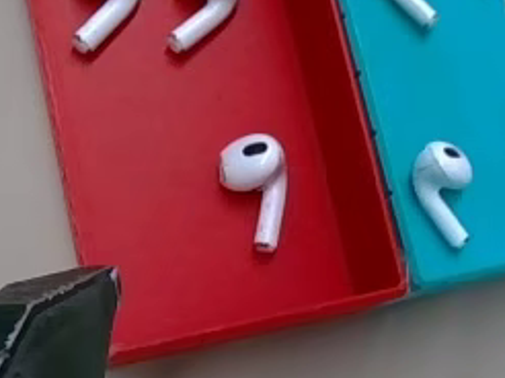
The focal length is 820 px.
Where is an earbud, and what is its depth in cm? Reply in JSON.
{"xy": [442, 167], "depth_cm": 22.7}
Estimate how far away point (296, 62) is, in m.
0.232
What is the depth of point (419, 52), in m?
0.247
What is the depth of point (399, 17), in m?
0.248
